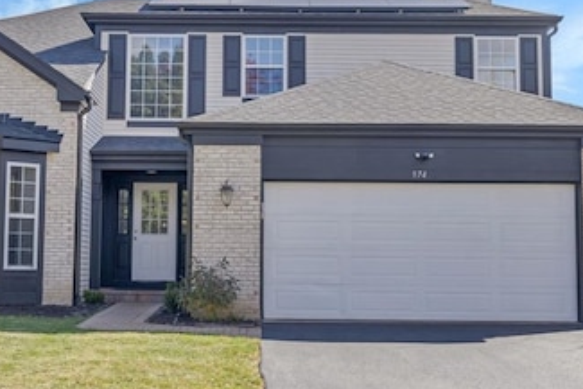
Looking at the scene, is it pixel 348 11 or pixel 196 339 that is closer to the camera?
pixel 196 339

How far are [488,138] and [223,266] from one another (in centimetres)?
481

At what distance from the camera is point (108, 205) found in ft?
51.2

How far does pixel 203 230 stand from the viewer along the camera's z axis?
37.8 feet

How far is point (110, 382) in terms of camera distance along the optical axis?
6.76 m

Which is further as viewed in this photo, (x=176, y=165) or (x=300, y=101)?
(x=176, y=165)

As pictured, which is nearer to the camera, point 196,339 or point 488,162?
point 196,339

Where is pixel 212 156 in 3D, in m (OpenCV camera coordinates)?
(-1.31, -0.62, 11.75)

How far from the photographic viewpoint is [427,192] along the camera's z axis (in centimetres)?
1184

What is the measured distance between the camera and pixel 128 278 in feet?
50.7

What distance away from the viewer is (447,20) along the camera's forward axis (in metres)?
16.8

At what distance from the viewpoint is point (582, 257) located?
38.3 ft

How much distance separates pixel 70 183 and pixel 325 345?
6604 millimetres

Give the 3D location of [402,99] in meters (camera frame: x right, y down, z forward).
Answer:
(1.96, -1.68, 12.77)

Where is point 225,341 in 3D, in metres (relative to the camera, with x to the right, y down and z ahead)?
(-0.87, 1.92, 9.28)

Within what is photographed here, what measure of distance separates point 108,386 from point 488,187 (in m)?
7.45

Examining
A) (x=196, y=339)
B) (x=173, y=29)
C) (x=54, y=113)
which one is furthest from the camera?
(x=173, y=29)

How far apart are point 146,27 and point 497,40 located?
8204 mm

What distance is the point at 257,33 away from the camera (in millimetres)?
16598

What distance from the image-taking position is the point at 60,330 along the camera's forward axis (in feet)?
33.0

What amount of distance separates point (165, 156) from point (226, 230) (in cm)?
401

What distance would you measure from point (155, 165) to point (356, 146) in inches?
202

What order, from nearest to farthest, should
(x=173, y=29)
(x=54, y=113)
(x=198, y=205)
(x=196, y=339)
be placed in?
1. (x=196, y=339)
2. (x=198, y=205)
3. (x=54, y=113)
4. (x=173, y=29)
